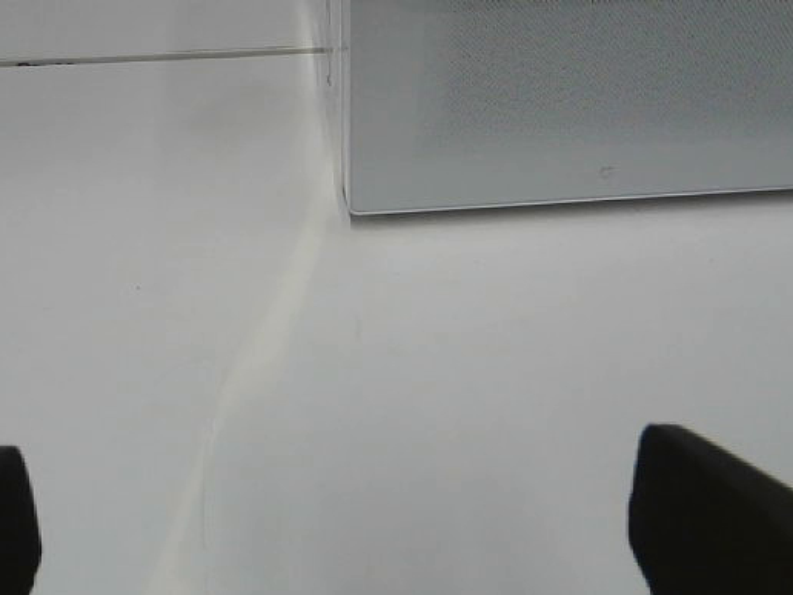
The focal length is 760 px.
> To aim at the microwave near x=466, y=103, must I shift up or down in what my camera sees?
Up.
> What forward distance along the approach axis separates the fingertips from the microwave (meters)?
Around 0.390 meters.
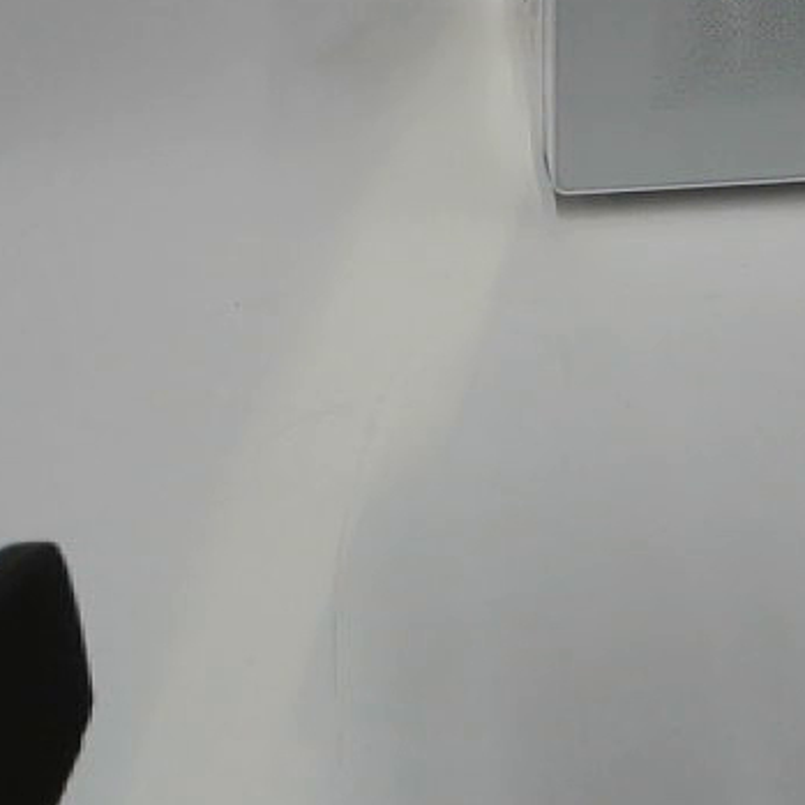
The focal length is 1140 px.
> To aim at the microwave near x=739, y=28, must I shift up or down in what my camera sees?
Up.
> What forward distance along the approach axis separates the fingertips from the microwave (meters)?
Around 0.390 meters.
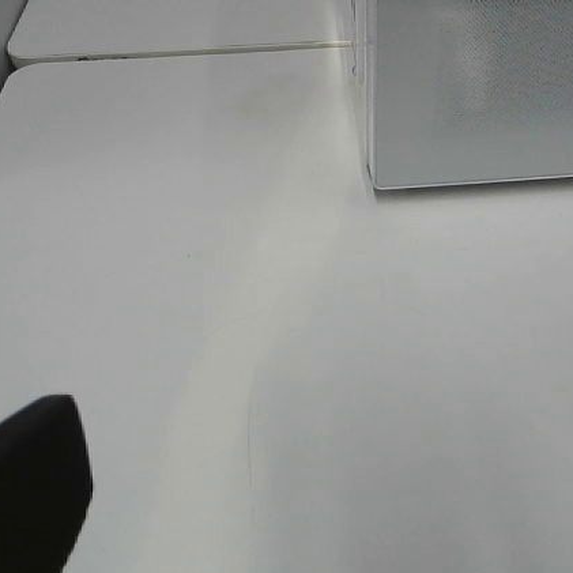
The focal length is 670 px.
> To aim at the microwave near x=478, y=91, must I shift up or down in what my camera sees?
Up.
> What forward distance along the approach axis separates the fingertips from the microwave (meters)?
Around 0.380 meters.
